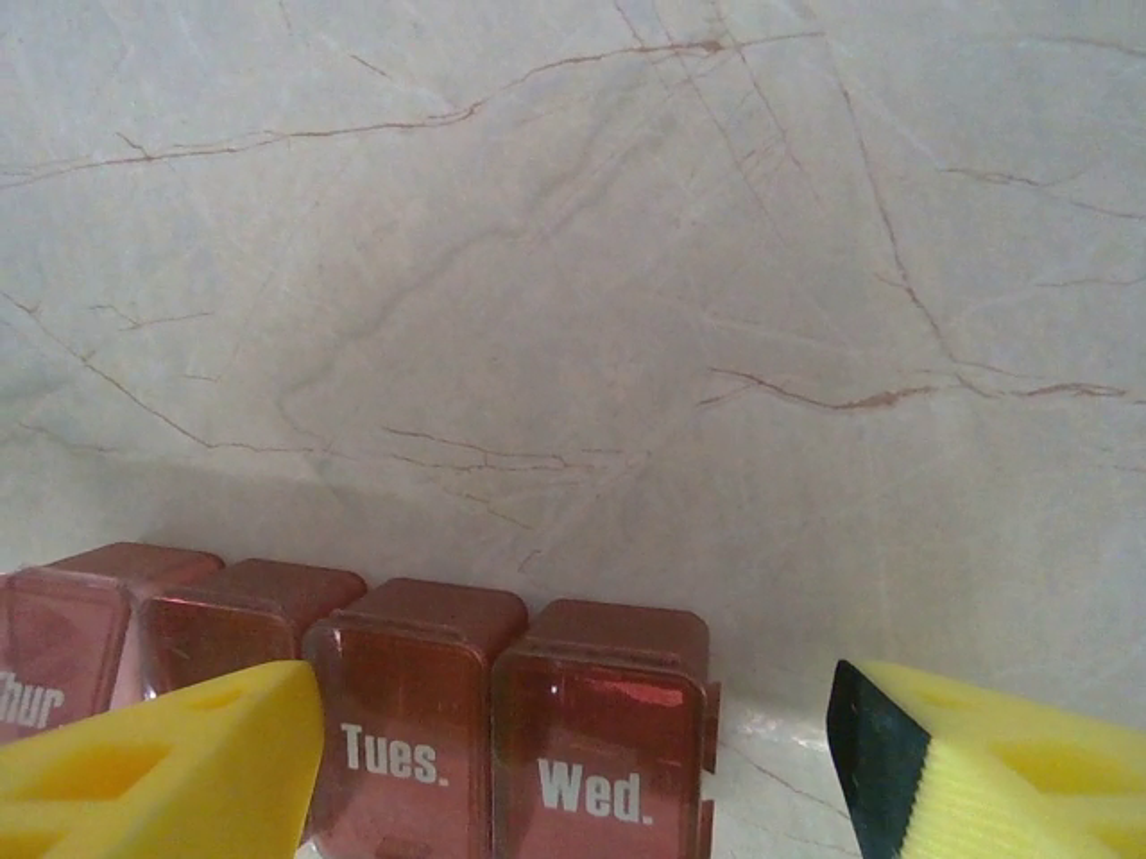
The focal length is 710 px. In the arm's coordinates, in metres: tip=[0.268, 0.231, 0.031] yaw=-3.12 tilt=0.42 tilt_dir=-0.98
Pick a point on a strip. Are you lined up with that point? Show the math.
Strip: at (421, 716)
Going straight down, the gripper lands at: (575, 697)
Error right in the image ≈ -0.020 m
Error up in the image ≈ -0.004 m
Image right, in the arm's axes = (cos(yaw), sin(yaw)) = (cos(-3.12), sin(-3.12)) = (-1.000, -0.022)
Image up, in the arm's axes = (-sin(yaw), cos(yaw)) = (0.022, -1.000)
Move = error right × image right + error up × image up = -0.020 × (-1.000, -0.022) + (-0.004) × (0.022, -1.000) = (0.020, 0.004) m
Goal = tip + move = (0.268, 0.231) + (0.020, 0.004) = (0.288, 0.235) m
Distance to move = √(0.020² + 0.004²) = 0.02040 m
Lined up (within 0.02 m)? 0.02040 ≥ 0.02, so no
